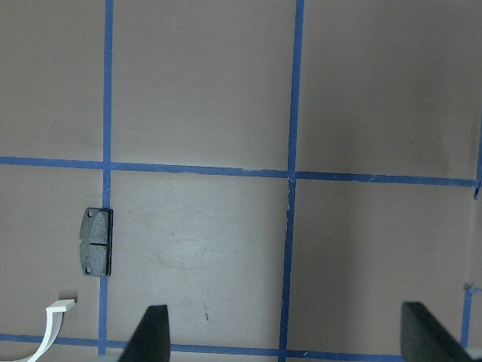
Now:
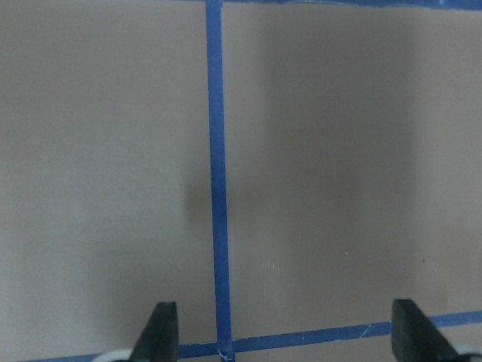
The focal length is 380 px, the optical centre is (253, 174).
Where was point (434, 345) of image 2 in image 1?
on the gripper
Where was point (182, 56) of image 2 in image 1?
[283, 16]
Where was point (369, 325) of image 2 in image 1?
[374, 175]
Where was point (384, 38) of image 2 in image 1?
[396, 11]
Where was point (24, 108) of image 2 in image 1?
[204, 39]
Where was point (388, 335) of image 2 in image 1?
[385, 183]
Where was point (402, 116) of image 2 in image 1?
[404, 55]
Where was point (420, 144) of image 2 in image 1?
[413, 73]
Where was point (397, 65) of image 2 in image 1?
[403, 26]
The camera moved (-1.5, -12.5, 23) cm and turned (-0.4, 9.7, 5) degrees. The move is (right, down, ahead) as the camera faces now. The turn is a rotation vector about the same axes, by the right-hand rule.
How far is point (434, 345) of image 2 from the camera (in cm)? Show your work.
Match in image 1: it moves with the camera, so can't triangulate
Depth by eye ≈ 11.3 cm
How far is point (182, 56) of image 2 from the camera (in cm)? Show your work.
Match in image 1: (283, 16)
Lens distortion: small
Without the rotation = (283, 16) rotated by (0.4, -9.7, -5) degrees = (204, 13)
Disparity in y = 13 − 56 = -43 px
Pixels from centre = 13 − 174 = -161 px
Depth = (focal length × move down − pixels from centre × move ahead) ÷ disparity = (380 × (-12.5) − (-161) × 23) ÷ (-43) = (-4750 − (-3703)) ÷ (-43) = -1047 ÷ (-43) = 24.3 cm
